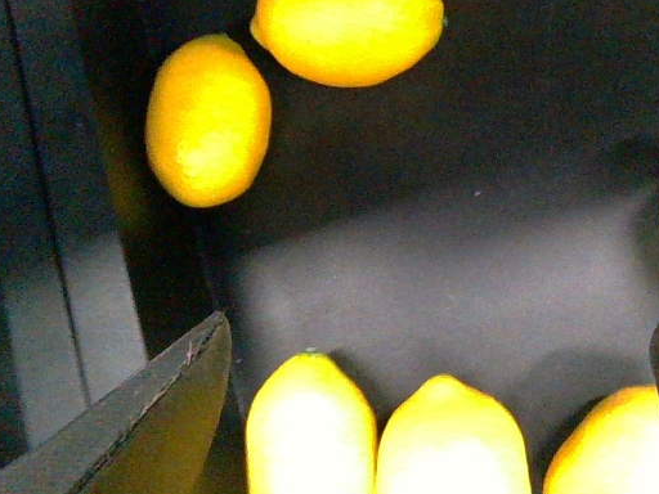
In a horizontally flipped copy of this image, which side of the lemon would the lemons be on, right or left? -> right
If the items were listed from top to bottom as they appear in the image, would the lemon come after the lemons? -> yes
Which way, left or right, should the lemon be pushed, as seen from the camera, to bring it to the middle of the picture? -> left
